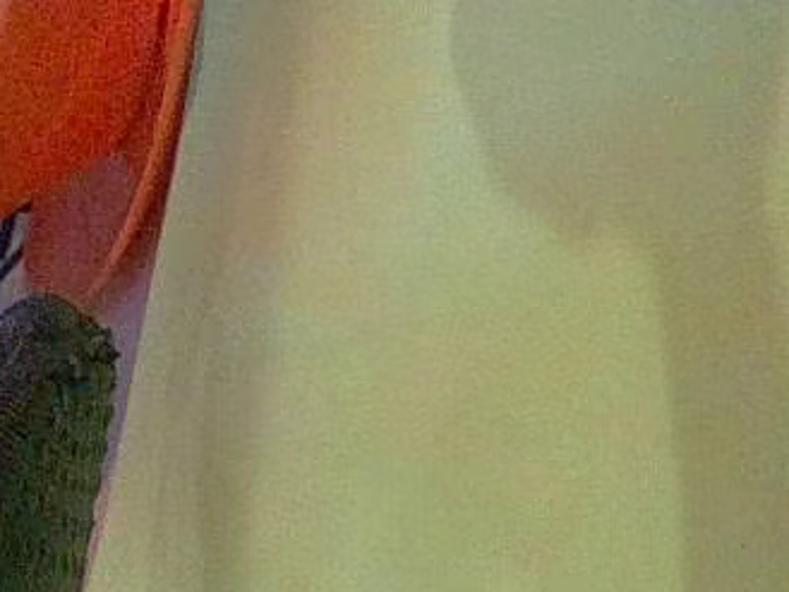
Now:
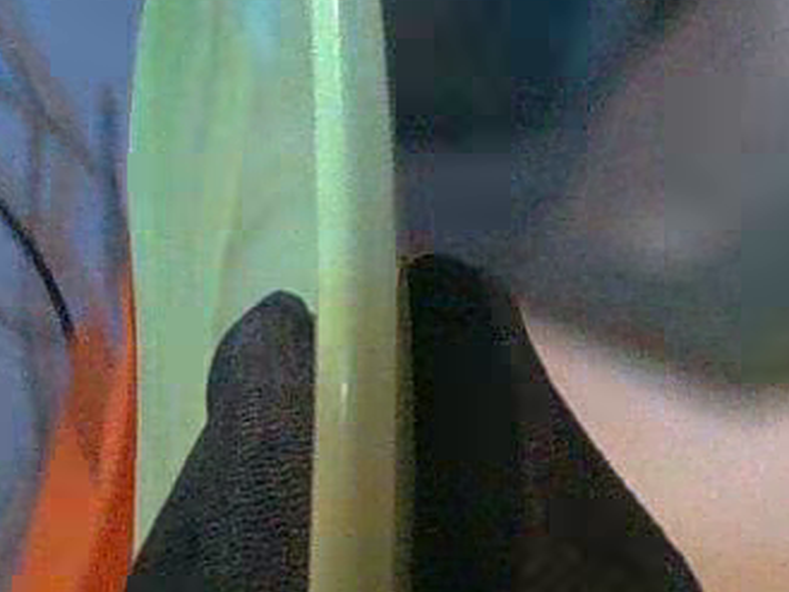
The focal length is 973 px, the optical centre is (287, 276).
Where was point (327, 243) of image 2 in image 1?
moved
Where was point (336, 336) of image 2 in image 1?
moved
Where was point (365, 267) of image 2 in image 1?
moved
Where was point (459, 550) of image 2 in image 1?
on the gripper
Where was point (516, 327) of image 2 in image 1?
on the gripper
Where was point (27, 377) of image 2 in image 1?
out of view
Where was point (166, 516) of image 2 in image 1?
on the gripper
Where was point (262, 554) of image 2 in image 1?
on the gripper
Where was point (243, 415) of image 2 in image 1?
on the gripper
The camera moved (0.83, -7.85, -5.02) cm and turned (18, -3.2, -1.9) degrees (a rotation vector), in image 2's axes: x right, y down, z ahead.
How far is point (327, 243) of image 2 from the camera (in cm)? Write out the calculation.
Same point in image 1: it moved, so can't triangulate
Depth by eye ≈ 6.7 cm
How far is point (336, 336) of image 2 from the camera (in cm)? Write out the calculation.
Same point in image 1: it moved, so can't triangulate
Depth by eye ≈ 6.5 cm
